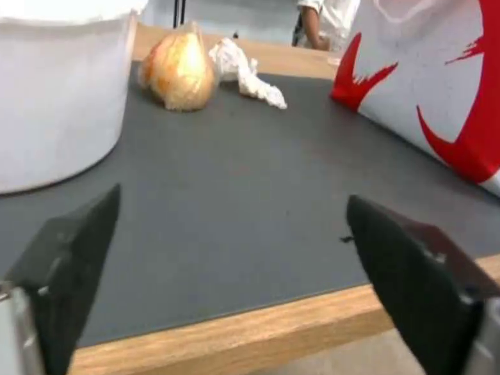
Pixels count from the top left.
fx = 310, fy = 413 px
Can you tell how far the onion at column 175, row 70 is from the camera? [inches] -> 13.3
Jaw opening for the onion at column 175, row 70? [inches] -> 2.9
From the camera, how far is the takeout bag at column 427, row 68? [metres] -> 0.350
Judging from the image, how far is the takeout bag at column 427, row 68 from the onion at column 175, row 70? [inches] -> 11.2
